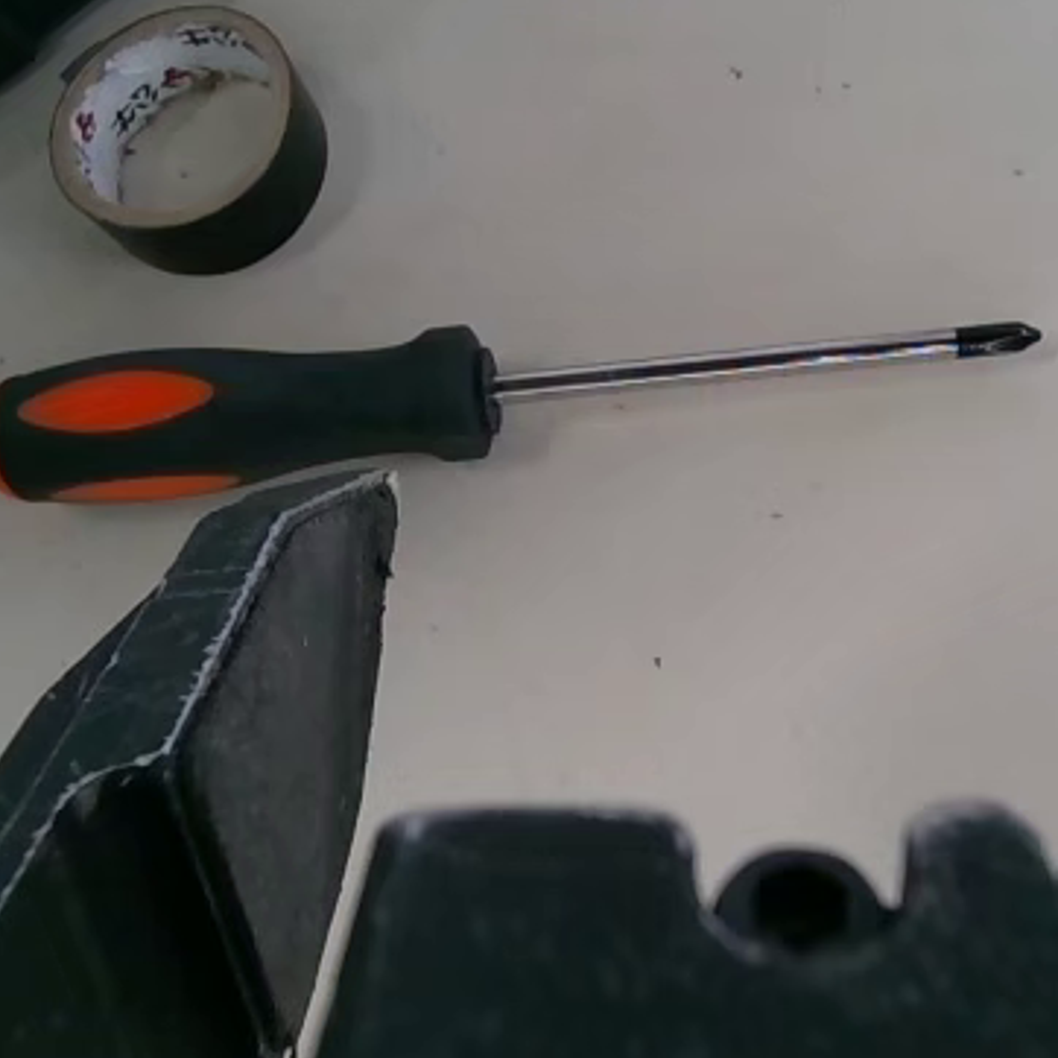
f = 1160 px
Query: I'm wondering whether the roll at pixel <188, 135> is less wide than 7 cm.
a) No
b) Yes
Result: b) Yes
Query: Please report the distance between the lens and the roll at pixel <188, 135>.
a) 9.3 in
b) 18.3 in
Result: a) 9.3 in
